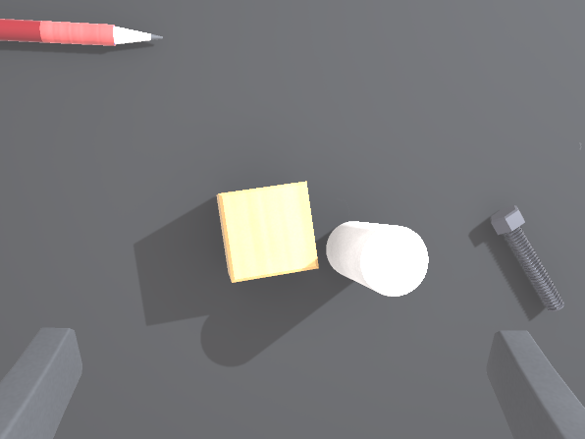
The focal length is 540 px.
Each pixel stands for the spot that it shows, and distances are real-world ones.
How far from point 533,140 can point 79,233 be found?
20.3 centimetres

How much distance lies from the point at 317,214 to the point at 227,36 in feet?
0.27

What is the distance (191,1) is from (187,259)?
0.11 m

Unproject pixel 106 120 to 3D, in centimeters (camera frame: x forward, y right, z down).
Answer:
(21.6, -7.5, -4.0)

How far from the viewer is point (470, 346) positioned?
244 mm

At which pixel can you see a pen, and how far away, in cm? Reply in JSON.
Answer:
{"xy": [6, 29], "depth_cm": 20.1}

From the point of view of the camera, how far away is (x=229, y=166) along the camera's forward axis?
0.735 ft

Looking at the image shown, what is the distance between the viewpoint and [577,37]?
24.9 cm

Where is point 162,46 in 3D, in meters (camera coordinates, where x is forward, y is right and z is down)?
(0.218, -0.053, -0.070)

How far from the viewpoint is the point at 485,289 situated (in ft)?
0.80

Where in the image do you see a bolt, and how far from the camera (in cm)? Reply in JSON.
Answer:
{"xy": [526, 254], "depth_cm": 23.7}

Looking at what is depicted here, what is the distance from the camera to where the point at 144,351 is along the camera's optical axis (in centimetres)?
22.0

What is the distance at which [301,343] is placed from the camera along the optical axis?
0.23m

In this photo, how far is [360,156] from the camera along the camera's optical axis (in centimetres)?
23.3

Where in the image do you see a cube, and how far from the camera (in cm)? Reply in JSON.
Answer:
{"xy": [267, 231], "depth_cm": 19.4}

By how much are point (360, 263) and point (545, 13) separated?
158mm

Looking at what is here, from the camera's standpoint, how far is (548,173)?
0.25m

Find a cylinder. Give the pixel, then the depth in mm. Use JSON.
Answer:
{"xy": [379, 256], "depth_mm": 180}
